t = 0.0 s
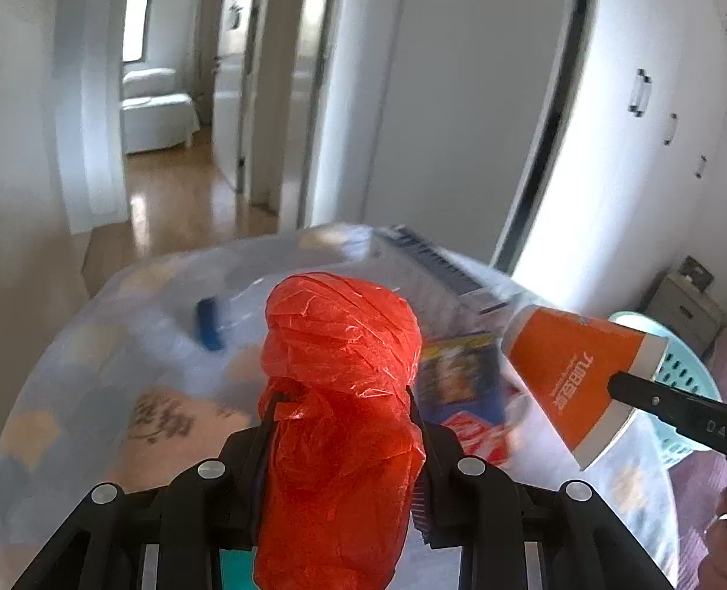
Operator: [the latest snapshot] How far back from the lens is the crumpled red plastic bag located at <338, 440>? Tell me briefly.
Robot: Somewhere near 8.3 cm.
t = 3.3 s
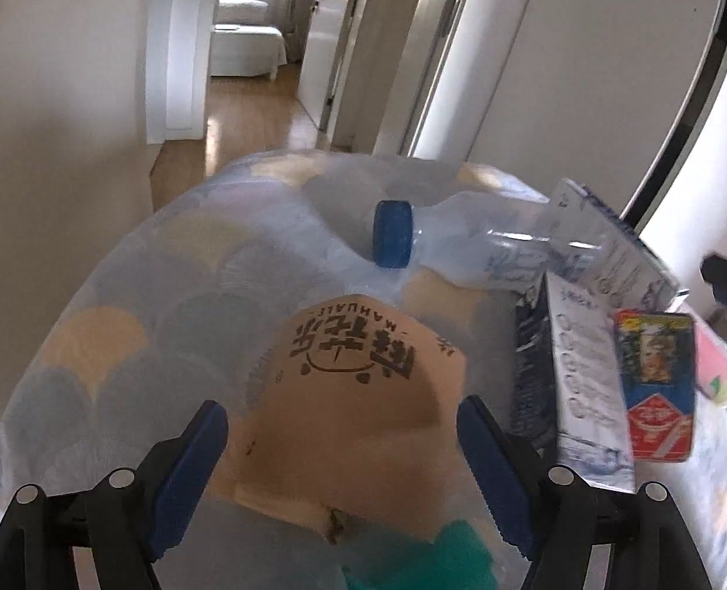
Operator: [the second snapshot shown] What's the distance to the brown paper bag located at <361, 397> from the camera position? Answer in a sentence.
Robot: It's 11.2 cm away.
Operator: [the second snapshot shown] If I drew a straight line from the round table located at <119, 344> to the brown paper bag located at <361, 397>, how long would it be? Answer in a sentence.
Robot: That's roughly 11.6 cm.
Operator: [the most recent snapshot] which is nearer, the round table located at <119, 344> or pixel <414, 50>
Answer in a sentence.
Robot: That would be the round table located at <119, 344>.
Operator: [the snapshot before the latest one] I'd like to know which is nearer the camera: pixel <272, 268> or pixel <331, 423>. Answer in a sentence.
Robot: Pixel <331, 423> is closer to the camera.
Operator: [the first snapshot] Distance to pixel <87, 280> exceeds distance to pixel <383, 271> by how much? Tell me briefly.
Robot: Roughly 111.4 cm farther from the camera.
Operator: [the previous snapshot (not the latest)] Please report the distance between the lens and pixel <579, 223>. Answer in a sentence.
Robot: I'd estimate 78.9 cm.
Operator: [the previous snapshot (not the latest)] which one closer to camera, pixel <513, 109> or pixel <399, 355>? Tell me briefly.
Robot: Should be pixel <399, 355>.
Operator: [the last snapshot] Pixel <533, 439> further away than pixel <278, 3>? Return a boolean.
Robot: False
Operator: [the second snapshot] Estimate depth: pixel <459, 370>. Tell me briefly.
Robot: Maybe 14.2 cm.
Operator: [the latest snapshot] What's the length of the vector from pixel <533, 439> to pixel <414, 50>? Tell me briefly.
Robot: Approximately 112.0 cm.
